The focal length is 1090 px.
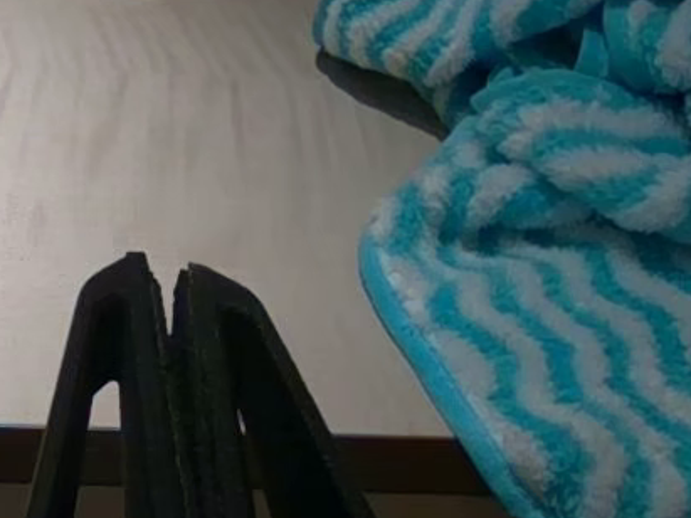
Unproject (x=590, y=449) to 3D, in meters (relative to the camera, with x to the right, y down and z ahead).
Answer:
(0.058, 0.048, 0.284)

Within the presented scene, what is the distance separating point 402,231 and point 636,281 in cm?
6.6

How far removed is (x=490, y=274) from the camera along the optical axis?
0.325 metres

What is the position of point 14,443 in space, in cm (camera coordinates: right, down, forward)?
(-8.0, 4.4, 24.9)

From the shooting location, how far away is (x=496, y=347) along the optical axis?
0.304 m

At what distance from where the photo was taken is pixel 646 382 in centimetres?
31.0

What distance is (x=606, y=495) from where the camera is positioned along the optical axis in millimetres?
278

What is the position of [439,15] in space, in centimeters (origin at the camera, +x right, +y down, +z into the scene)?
(2.9, -8.3, 39.8)

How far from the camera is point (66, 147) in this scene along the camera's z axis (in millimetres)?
364

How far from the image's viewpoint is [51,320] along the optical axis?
0.285 meters

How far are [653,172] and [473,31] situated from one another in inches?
3.45

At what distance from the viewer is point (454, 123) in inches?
16.09

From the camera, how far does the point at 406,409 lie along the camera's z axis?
28.6cm

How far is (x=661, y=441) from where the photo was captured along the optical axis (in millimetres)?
293
